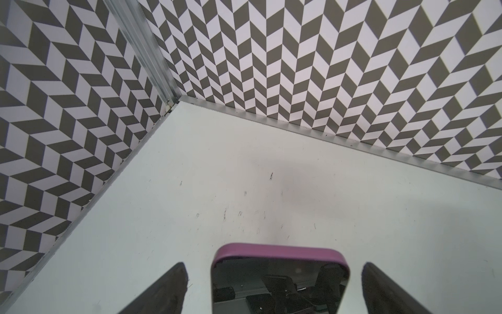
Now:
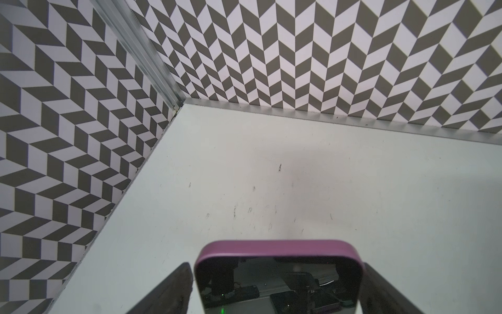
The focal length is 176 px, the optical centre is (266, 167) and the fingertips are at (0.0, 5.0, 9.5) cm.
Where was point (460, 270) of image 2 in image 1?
[419, 282]
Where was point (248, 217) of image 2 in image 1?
[238, 220]
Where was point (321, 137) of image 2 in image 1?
[310, 151]
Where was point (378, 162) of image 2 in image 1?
[359, 181]
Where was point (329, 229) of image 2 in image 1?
[312, 237]
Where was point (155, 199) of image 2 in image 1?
[142, 194]
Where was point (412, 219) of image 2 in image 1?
[384, 234]
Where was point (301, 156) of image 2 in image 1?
[291, 167]
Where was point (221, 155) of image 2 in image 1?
[214, 157]
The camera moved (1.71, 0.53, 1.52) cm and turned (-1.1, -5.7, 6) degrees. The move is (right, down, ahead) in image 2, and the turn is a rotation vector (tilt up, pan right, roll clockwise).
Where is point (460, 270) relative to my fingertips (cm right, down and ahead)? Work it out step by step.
Match in image 1: (419, 282)
Lens distortion: small
With the camera's turn undone = (419, 282) rotated by (1.1, 5.7, -6) degrees = (463, 270)
Parallax in x = 463 - 460 = 3 px, too small to triangulate
Depth ~ 19.6 cm
Right of the camera ~ 21.8 cm
Down from the camera ~ 10.8 cm
From the fingertips = (right, down, depth) - fingertips = (21.8, 10.8, 19.6) - (0.0, 5.0, 9.5) = (21.8, 5.8, 10.1) cm
Between the fingers? no
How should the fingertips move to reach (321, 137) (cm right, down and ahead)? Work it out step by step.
Match in image 1: (310, 151)
Lens distortion: small
With the camera's turn undone = (310, 151) rotated by (1.1, 5.7, -6) degrees = (327, 141)
Parallax in x = 327 - 321 = 6 px, too small to triangulate
Depth ~ 31.3 cm
Right of the camera = (x - centre x) * depth / focal length = (321 - 266) * 31.3 / 176 = 9.8 cm
Down from the camera = (y - centre y) * depth / focal length = (137 - 167) * 31.3 / 176 = -5.3 cm
From the fingertips = (right, down, depth) - fingertips = (9.8, -5.3, 31.3) - (0.0, 5.0, 9.5) = (9.8, -10.3, 21.8) cm
Between the fingers? no
